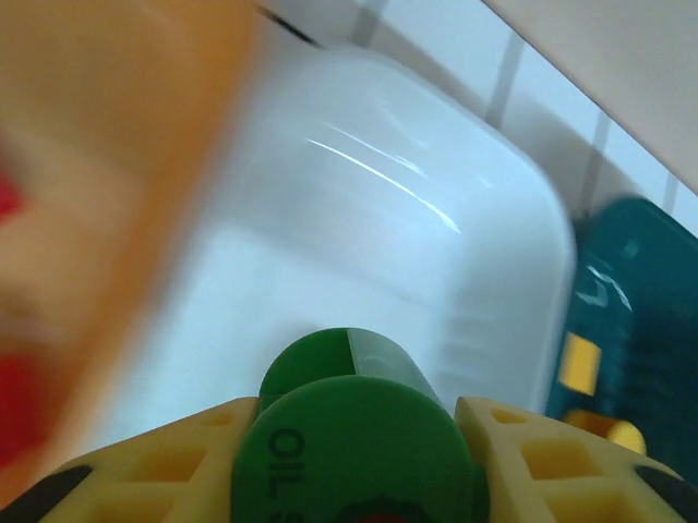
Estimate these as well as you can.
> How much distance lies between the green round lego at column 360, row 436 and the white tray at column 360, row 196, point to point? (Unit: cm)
17.2 cm.
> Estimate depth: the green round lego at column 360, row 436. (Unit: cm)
5.8 cm.
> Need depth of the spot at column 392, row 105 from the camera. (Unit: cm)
17.5 cm.
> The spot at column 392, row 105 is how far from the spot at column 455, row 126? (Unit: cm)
2.9 cm.
